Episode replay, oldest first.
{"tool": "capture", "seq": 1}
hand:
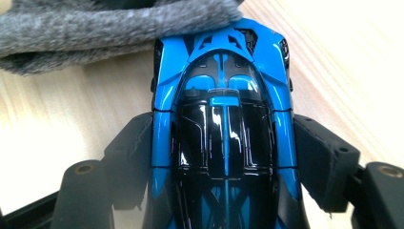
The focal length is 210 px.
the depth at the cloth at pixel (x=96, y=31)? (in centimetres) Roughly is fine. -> 11 centimeters
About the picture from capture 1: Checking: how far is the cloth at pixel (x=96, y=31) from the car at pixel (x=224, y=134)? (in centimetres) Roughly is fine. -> 9 centimeters
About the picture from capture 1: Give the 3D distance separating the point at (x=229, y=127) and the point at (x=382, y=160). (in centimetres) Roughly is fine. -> 13 centimeters
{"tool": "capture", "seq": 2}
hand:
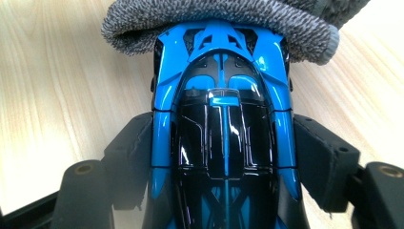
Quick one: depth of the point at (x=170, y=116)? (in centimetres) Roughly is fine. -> 8 centimeters
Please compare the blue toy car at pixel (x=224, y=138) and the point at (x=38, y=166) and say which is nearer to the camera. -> the blue toy car at pixel (x=224, y=138)
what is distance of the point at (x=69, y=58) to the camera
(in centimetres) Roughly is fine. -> 19 centimeters
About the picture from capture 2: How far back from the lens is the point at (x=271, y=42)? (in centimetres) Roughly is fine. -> 9 centimeters
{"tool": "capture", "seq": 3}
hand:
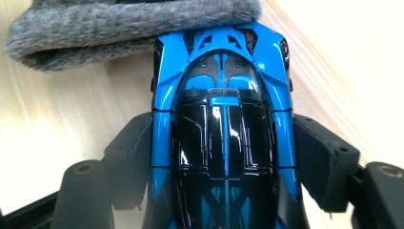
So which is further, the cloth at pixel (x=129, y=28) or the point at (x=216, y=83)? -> the cloth at pixel (x=129, y=28)
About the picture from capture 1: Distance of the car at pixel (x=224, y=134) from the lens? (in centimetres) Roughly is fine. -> 8 centimeters
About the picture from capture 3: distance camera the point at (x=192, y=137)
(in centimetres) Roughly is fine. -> 8 centimeters
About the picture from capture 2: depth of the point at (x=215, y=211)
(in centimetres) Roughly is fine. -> 7 centimeters
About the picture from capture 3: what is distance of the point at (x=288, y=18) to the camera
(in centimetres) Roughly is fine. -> 19 centimeters
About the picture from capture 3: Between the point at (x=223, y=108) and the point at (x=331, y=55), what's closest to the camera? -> the point at (x=223, y=108)
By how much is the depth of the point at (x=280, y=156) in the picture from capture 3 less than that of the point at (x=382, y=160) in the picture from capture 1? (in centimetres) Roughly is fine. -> 6 centimeters
